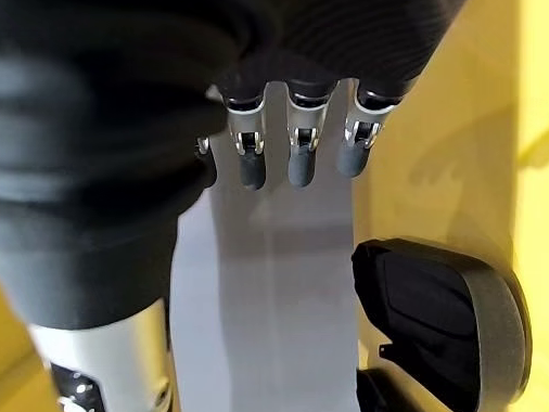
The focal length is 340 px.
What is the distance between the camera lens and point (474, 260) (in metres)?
0.27

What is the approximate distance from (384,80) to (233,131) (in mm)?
89

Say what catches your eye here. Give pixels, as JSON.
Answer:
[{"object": "black tray", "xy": [441, 325]}]

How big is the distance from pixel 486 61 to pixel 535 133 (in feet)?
0.23

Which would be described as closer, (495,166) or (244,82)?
(244,82)

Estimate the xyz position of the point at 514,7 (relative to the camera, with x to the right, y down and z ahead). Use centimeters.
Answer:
(15.1, -12.5, 22.2)

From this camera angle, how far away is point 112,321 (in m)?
0.06

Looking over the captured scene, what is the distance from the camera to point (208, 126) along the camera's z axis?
2.52 inches

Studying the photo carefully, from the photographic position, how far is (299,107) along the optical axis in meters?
0.16

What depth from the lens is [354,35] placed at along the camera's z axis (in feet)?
0.26

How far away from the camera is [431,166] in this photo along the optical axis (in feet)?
1.07

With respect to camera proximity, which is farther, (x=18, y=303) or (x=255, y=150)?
(x=255, y=150)

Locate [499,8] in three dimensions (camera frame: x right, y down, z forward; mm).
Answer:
(149, -131, 235)

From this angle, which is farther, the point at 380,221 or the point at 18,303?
the point at 380,221

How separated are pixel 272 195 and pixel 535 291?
0.61 meters

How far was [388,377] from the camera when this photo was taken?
48.4 centimetres

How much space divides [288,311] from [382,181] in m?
0.51

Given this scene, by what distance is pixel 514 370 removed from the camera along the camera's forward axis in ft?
0.76
